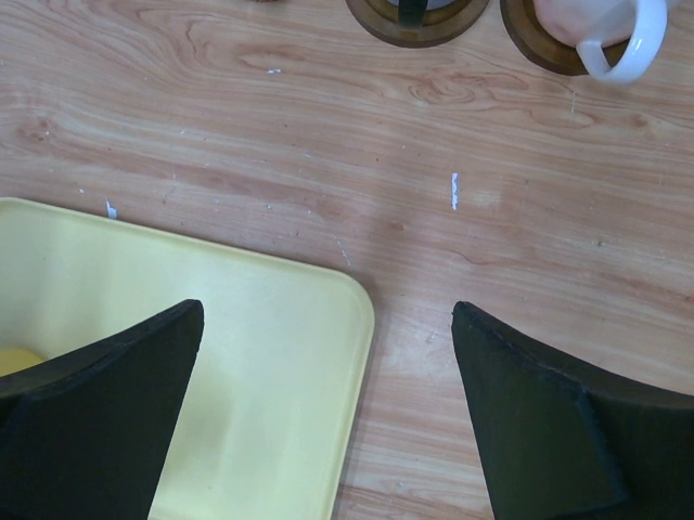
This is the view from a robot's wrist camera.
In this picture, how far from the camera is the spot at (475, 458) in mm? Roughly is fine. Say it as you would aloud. three hundred millimetres
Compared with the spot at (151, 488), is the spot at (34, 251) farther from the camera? yes
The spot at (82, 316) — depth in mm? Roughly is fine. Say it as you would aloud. three hundred thirteen millimetres
